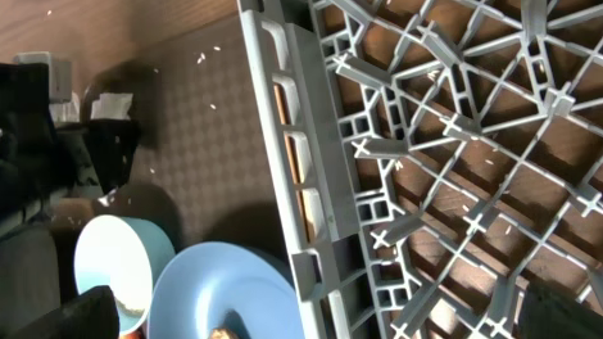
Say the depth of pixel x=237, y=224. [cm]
Roughly 40.1 centimeters.
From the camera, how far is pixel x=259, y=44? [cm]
Roughly 26.9 centimeters.
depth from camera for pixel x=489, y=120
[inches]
Roughly 11.0 inches.
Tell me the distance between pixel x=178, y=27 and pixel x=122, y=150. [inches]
Roughly 5.5 inches.
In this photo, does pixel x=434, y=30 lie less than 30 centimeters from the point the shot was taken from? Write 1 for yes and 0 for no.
1
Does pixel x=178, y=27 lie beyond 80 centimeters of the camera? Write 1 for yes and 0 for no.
0
